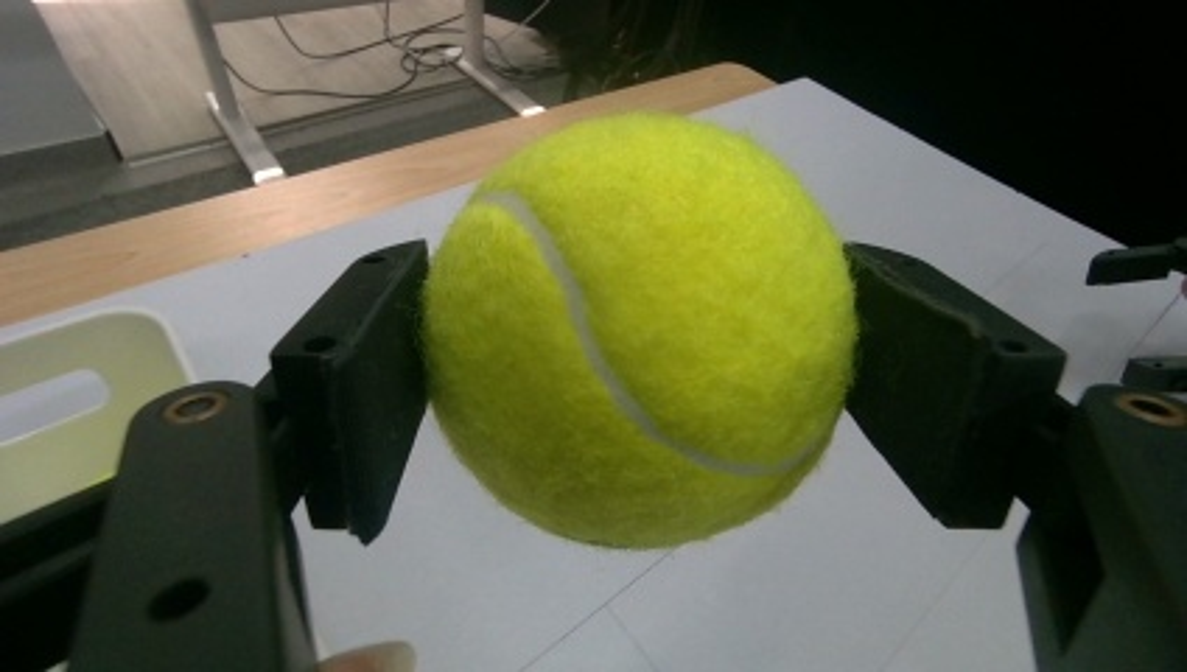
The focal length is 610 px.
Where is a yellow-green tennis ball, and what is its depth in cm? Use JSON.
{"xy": [639, 323], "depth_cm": 7.8}
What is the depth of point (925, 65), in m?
1.166
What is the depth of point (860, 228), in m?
0.489
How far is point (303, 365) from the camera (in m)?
0.074
